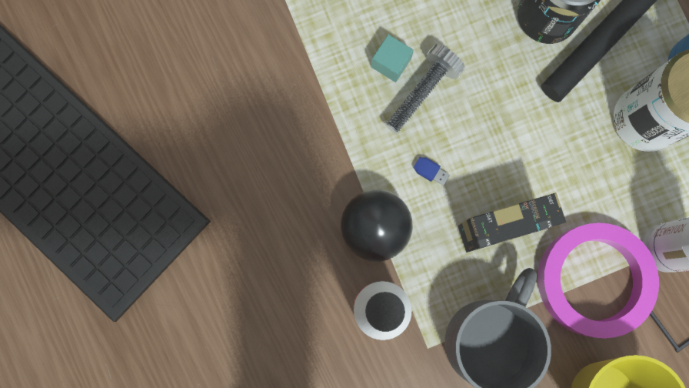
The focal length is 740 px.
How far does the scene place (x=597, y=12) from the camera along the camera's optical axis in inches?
29.51

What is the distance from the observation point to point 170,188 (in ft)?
2.346

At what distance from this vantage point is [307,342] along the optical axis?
2.324 feet

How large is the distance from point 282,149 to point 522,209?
0.239m

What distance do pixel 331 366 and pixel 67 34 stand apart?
0.423m

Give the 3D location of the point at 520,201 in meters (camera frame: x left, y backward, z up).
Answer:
(-0.171, -0.725, -0.007)

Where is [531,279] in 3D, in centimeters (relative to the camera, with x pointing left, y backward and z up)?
(-16.4, -65.1, -7.5)

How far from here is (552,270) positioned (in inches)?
27.23

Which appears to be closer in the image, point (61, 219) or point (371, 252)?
point (371, 252)

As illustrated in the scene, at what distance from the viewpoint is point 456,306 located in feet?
2.335

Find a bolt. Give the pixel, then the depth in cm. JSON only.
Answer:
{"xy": [431, 79], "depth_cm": 71.6}

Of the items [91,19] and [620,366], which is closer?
[620,366]

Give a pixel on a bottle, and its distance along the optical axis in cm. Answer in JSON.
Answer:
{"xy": [382, 310], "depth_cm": 56.5}

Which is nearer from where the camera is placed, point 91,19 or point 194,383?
point 194,383

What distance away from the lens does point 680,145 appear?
73.1 cm

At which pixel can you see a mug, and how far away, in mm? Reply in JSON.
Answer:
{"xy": [500, 340], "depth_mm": 703}

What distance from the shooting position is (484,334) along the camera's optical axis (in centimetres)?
70.4

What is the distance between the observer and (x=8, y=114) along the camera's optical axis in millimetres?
723

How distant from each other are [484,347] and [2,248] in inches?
18.61

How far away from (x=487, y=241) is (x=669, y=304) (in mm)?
208
